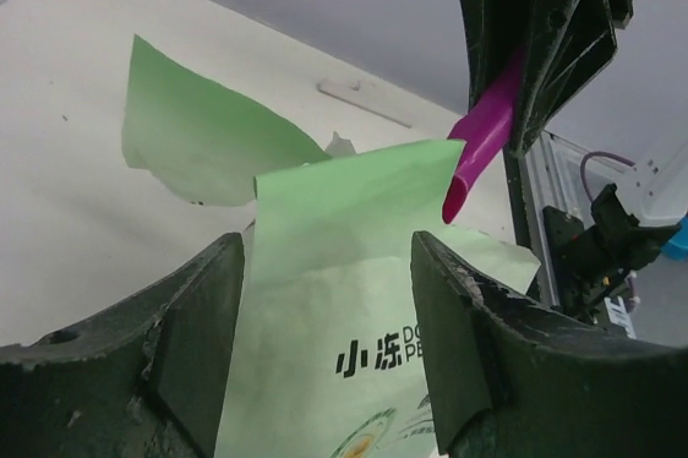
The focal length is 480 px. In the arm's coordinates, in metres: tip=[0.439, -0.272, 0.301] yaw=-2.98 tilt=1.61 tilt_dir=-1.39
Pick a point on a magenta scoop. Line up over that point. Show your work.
Magenta scoop: pixel (486, 127)
Going straight down, the gripper lands at: (324, 238)
Offset right in the image ~ 0.096 m
Offset up in the image ~ 0.104 m
Image right, in the arm's axes = (cos(yaw), sin(yaw)) = (cos(-2.98), sin(-2.98)) = (-0.987, -0.161)
Image up, in the arm's axes = (-sin(yaw), cos(yaw)) = (0.161, -0.987)
Move = offset right * image right + offset up * image up = 0.096 * (-0.987, -0.161) + 0.104 * (0.161, -0.987) = (-0.078, -0.118) m
Goal = tip + move = (0.439, -0.272) + (-0.078, -0.118) = (0.361, -0.390) m
Length of the move = sqrt((-0.078)**2 + (-0.118)**2) = 0.141 m
Lined up before moving (within 0.02 m)? 0.141 >= 0.02, so no
